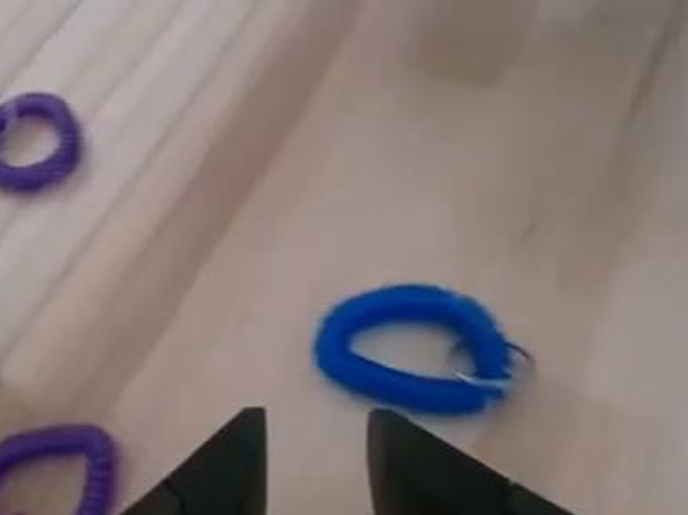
Up-down offset from the TCP line to the purple coil located at column 17, row 177, per the wrist camera? In cm, please. Tell me briefly.
Answer:
Around 3.4 cm up, I think.
Does the end effector need a leftward or rightward shift to align with the purple coil located at column 17, row 177? Tell me briefly.
Answer:
Confirmed: left.
how far in front of the tool tip is the purple coil located at column 17, row 177, along the approach
In cm, please. Tell me briefly.
Answer:
Estimated 15.4 cm.
